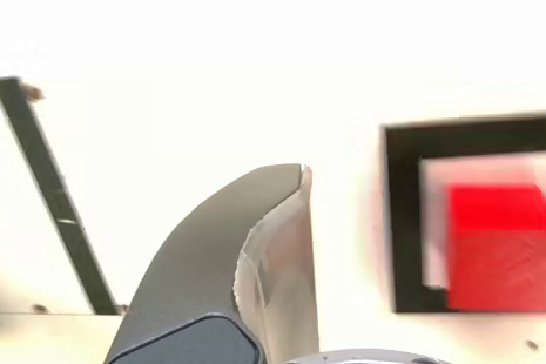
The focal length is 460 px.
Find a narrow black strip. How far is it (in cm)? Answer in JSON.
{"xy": [22, 122], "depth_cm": 23.6}
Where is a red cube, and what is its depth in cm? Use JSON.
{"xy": [505, 237], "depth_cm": 17.4}
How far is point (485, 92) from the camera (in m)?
0.190
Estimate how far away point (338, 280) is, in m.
0.248
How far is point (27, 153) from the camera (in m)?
0.245
